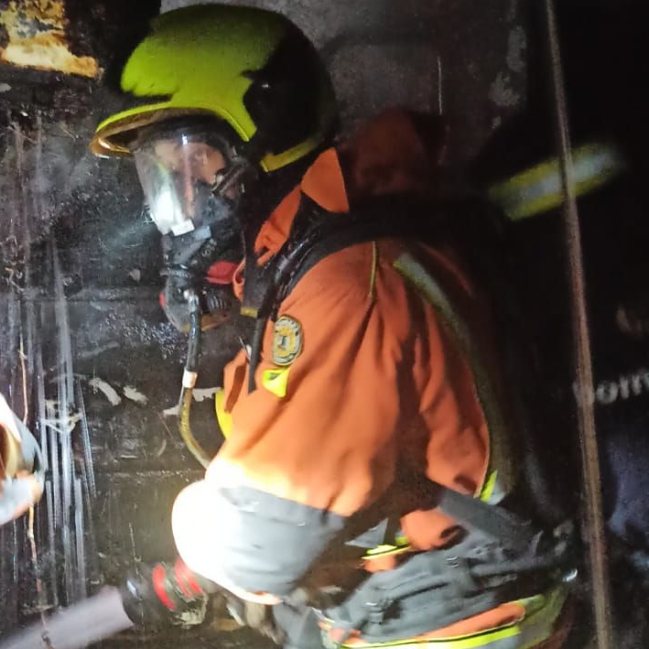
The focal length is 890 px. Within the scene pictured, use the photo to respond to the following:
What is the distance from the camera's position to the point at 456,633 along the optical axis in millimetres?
2857

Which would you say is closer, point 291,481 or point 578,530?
point 291,481

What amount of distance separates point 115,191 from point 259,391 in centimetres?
123

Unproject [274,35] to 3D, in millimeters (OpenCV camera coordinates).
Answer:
(-169, -945, 2883)

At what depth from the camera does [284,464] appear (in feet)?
8.15

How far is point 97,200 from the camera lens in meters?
3.33

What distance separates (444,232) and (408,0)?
1341 millimetres

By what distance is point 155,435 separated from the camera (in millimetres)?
3542

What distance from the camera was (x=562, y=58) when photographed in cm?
380

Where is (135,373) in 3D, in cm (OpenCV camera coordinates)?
(-75, 19, 348)

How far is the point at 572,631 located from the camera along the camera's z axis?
3.28 m

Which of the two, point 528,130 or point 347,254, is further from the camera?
point 528,130

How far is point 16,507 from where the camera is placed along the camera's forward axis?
2.11m

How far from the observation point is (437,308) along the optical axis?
2649 mm

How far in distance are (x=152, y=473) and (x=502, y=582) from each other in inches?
55.1

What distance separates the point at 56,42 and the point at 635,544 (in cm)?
237

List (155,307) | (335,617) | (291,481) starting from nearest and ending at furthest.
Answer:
(291,481) < (335,617) < (155,307)

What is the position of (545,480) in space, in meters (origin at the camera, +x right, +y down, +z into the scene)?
(0.63, 0.45, 2.81)

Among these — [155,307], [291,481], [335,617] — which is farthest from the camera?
[155,307]

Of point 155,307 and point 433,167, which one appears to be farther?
point 155,307

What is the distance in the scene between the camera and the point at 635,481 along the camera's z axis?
2.99 m

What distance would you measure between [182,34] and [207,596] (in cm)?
186

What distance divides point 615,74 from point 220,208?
189cm
